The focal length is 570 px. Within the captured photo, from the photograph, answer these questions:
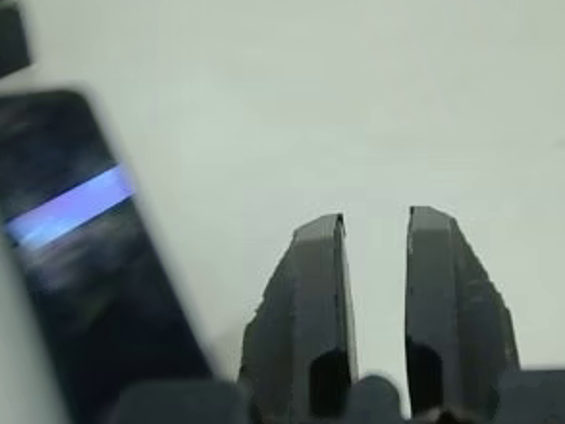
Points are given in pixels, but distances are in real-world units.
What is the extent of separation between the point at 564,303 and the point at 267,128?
107 mm

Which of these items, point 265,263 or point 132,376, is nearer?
point 132,376

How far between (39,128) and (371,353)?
0.094 meters

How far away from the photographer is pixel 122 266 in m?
0.127

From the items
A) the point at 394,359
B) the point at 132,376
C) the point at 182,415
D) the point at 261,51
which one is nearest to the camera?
the point at 182,415

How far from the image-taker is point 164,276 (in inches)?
4.99

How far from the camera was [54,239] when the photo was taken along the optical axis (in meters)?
0.128

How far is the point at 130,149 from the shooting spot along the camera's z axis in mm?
167

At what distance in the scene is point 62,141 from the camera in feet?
0.466

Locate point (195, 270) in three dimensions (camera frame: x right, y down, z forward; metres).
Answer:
(-0.021, 0.015, 0.149)

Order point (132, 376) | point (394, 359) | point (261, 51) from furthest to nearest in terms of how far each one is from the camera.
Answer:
point (261, 51) → point (394, 359) → point (132, 376)

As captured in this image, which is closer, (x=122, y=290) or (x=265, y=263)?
(x=122, y=290)

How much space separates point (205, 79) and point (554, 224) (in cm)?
12.3

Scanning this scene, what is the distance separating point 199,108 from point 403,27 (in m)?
0.095

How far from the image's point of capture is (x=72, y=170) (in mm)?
138

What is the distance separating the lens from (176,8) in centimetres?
20.5

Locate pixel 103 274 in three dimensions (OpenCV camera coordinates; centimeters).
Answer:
(-3.6, 1.3, 12.5)

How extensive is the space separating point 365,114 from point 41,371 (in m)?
0.121

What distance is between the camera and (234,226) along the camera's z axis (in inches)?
6.24

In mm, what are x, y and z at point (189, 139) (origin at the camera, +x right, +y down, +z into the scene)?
(-26, -20, 173)

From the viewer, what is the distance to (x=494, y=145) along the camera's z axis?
198mm

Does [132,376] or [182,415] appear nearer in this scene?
[182,415]

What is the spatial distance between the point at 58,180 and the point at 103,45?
0.067 m
